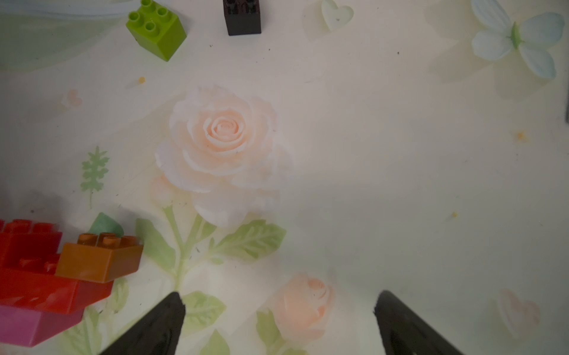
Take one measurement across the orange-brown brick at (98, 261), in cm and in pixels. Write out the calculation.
Real size ≈ 3.6 cm
Edge pixels: (95, 282), (103, 232)
Size in pixels = √((103 - 95)² + (282 - 232)²) = 51 px
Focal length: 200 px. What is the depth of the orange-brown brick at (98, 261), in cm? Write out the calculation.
Distance = focal length · real size / size in pixels = 200 · 3.6 / 51 = 14.1 cm
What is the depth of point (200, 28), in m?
0.192
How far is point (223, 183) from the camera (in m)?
0.169
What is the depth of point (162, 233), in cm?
16.0
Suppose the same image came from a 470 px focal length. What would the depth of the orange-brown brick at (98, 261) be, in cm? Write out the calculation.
Distance = focal length · real size / size in pixels = 470 · 3.6 / 51 = 33.2 cm
